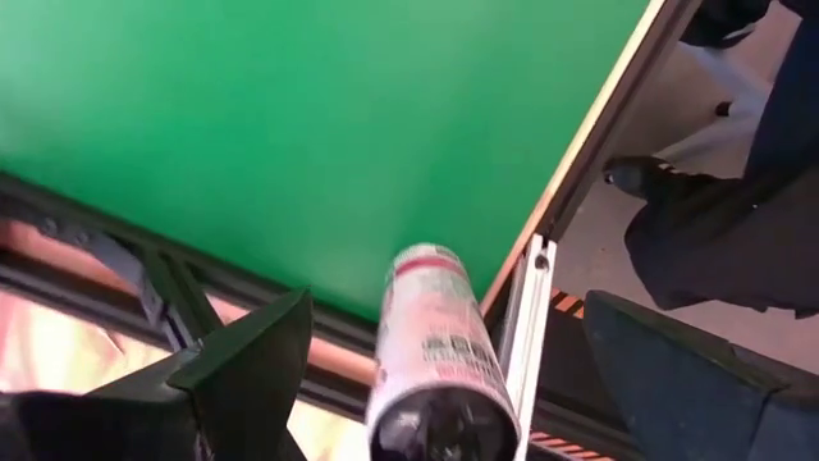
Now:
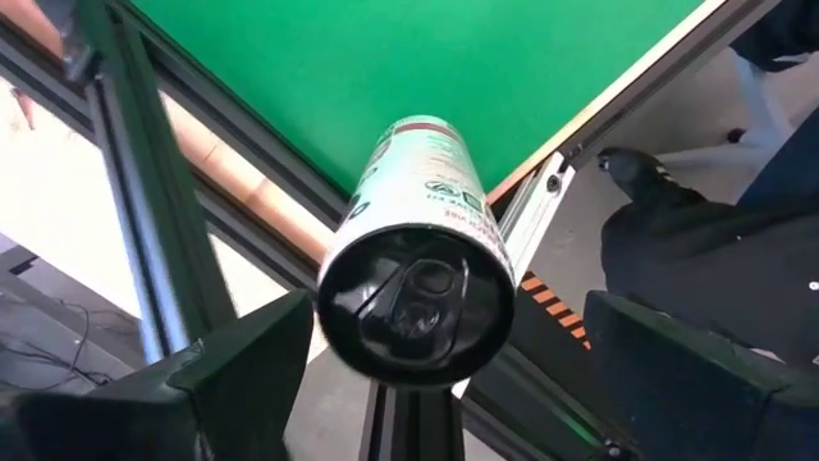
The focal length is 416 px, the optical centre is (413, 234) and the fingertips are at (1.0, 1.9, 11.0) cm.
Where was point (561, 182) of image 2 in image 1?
[547, 258]
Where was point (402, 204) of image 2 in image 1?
[407, 370]
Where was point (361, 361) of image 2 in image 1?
out of view
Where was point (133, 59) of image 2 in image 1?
[186, 285]
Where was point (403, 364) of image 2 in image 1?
out of view
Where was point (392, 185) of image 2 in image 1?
[398, 350]
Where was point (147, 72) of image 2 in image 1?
[197, 290]
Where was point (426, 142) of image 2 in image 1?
[419, 288]
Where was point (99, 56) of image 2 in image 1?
[167, 302]
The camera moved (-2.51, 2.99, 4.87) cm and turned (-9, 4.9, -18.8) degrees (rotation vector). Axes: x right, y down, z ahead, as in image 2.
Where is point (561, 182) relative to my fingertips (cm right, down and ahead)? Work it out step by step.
In image 1: (547, 258)
Lens distortion: small
Without the rotation = (547, 258) rotated by (9, -4.9, 18.8) degrees = (505, 229)
Disparity in x = 505 − 561 = -56 px
Pixels from centre = 505 − 413 = 92 px
Depth = (focal length × move right − pixels from centre × move ahead) ÷ disparity = (416 × (-2.51) − 92 × 4.87) ÷ (-56) = (-1044.16 − 448.04) ÷ (-56) = -1492.2 ÷ (-56) = 26.6 cm
Right of the camera = (x − centre x) × depth ÷ focal length = (561 − 413) × 26.6 ÷ 416 = 9.5 cm
Down from the camera = (y − centre y) × depth ÷ focal length = (182 − 234) × 26.6 ÷ 416 = -3.3 cm
From the fingertips = (right, down, depth) − fingertips = (9.5, -3.3, 26.6) − (1.0, 1.9, 11.0) = (8.5, -5.2, 15.6) cm
Between the fingers? no
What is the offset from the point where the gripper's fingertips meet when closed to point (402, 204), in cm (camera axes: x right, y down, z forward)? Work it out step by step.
In image 1: (407, 370)
Lens distortion: small
Without the rotation = (407, 370) rotated by (9, -4.9, 18.8) degrees = (341, 288)
Disparity in y = 288 − 204 = 84 px
Pixels from centre = 288 − 234 = 54 px
Depth = (focal length × move down − pixels from centre × move ahead) ÷ disparity = (416 × 2.99 − 54 × 4.87) ÷ 84 = (1243.84 − 262.98) ÷ 84 = 980.86 ÷ 84 = 11.7 cm
Right of the camera = (x − centre x) × depth ÷ focal length = (402 − 413) × 11.7 ÷ 416 = -0.3 cm
Down from the camera = (y − centre y) × depth ÷ focal length = (204 − 234) × 11.7 ÷ 416 = -0.8 cm
From the fingertips = (right, down, depth) − fingertips = (-0.3, -0.8, 11.7) − (1.0, 1.9, 11.0) = (-1.3, -2.7, 0.7) cm
Between the fingers? no
